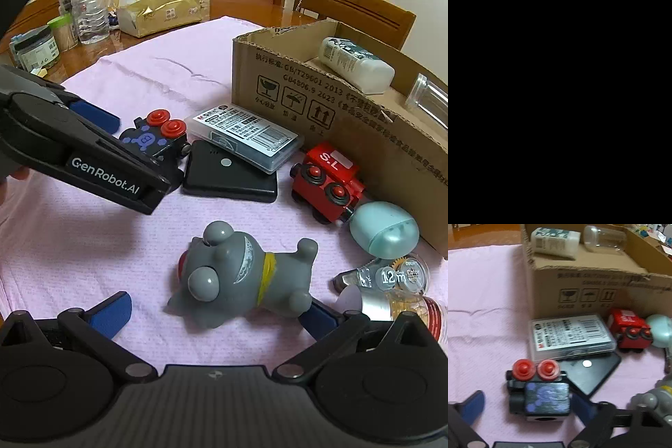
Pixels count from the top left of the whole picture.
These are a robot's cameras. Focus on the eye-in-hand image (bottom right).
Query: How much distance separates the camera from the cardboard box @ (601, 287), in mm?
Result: 181 millimetres.
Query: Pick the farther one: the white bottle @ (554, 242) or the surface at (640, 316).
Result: The white bottle @ (554, 242).
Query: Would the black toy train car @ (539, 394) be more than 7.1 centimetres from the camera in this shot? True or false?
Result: True.
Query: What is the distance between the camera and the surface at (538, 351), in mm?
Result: 164 millimetres.
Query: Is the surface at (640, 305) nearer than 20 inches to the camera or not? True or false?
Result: True.
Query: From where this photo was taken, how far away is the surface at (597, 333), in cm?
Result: 18.4 centimetres.
